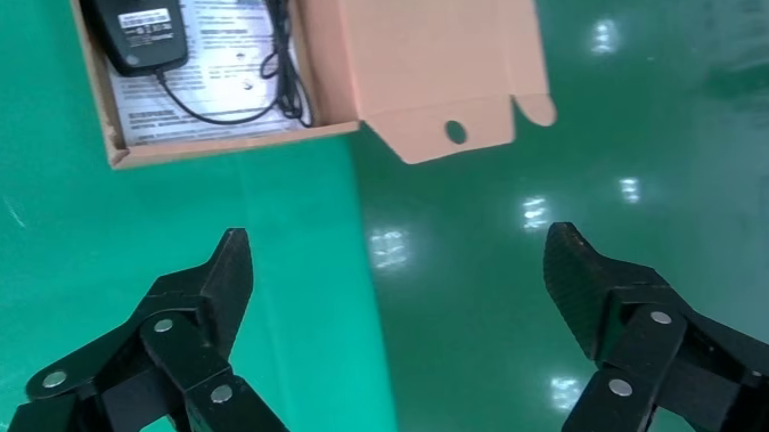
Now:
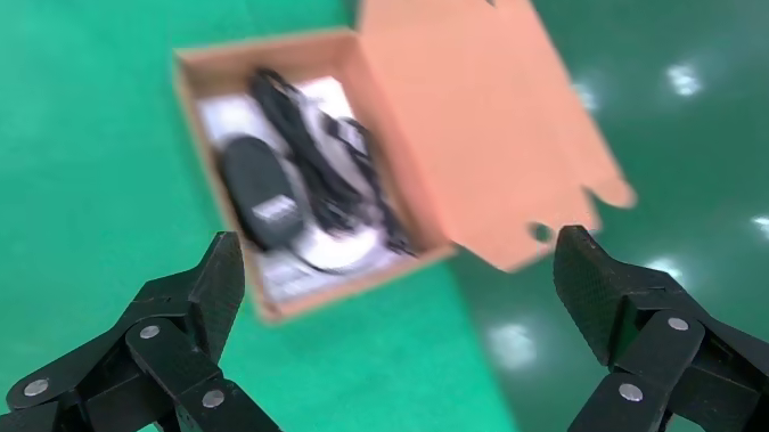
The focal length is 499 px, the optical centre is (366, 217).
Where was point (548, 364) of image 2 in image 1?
[425, 270]
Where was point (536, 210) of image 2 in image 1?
[459, 110]
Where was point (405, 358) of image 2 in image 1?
[277, 237]
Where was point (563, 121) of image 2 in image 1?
[510, 16]
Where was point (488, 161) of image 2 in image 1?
[420, 36]
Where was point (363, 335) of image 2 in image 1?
[234, 202]
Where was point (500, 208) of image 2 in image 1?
[421, 94]
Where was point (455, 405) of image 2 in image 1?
[321, 295]
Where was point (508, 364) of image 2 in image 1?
[386, 263]
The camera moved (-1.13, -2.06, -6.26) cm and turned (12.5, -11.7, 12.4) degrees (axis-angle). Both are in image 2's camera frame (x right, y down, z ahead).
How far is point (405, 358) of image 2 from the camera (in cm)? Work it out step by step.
In image 1: (277, 237)
Lens distortion: small
Without the rotation = (277, 237) rotated by (-12.5, 11.7, -12.4) degrees = (397, 355)
Shift in x = 397 - 405 = -8 px, too small to triangulate
Depth ≈ 46.3 cm
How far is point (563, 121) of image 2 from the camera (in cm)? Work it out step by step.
In image 1: (510, 16)
Lens distortion: small
Without the rotation = (510, 16) rotated by (-12.5, 11.7, -12.4) degrees = (577, 87)
Shift in y = 87 - 121 = -34 px
Pixels from centre = 87 - 217 = -130 px
Depth = (focal length · move down - pixels from centre · move ahead) / shift = (499 · (-2.06) - (-130) · (-6.26)) / (-34) = (-1027.94 - 813.8) / (-34) = -1841.74 / (-34) = 54.2 cm
